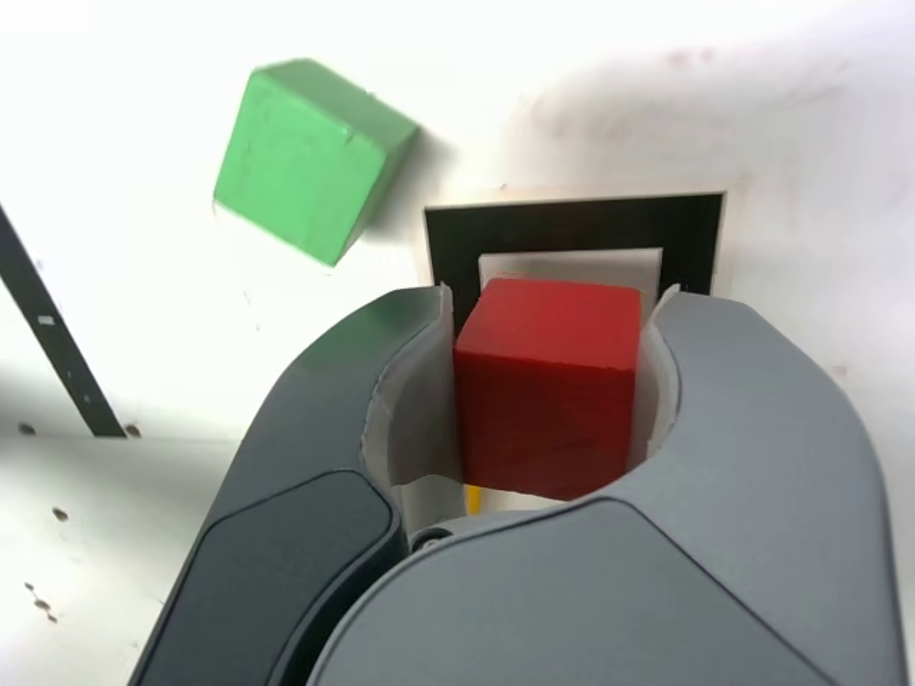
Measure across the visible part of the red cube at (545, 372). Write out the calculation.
Physical size: about 5.2 cm
Edge pixels: (536, 493), (552, 280)
Size in pixels = sqrt((552 - 536)^2 + (493 - 280)^2) = 214 px
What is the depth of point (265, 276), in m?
0.22
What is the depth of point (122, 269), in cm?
22.6
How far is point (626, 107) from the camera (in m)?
0.17
